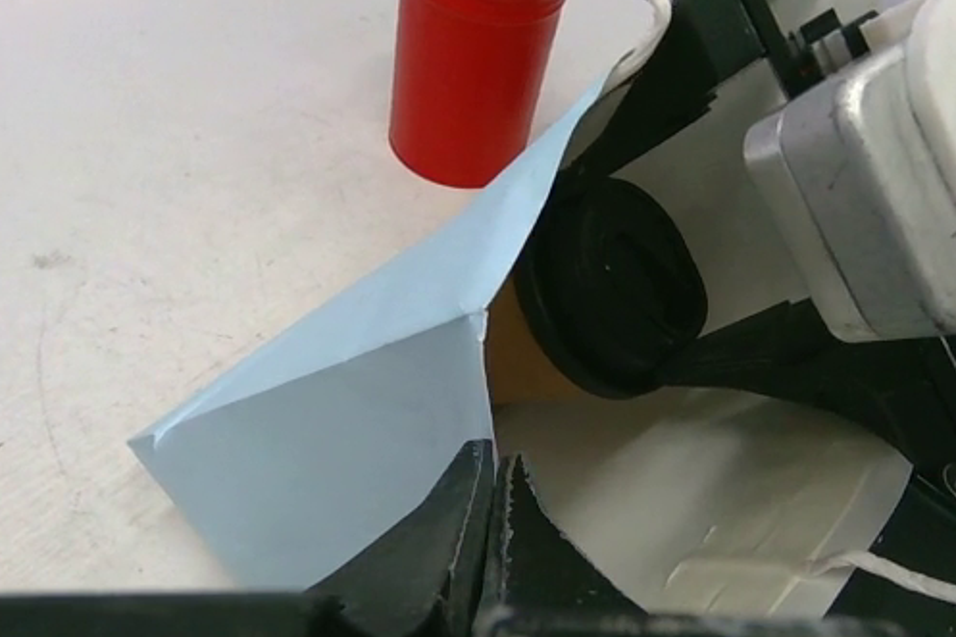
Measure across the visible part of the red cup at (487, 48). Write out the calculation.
True span ≈ 10.0 cm
Edges: (398, 42), (549, 53)
Apparent span = √((549 − 398)² + (53 − 42)²) = 151 px
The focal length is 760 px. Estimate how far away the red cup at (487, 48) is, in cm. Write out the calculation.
Distance = focal length × true span / apparent span = 760 × 10.0 / 151 = 50.3 cm
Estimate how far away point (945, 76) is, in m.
0.10
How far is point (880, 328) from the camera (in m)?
0.12
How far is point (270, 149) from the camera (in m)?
0.54
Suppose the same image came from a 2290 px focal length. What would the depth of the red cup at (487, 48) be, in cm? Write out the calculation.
Distance = focal length × true span / apparent span = 2290 × 10.0 / 151 = 151.7 cm
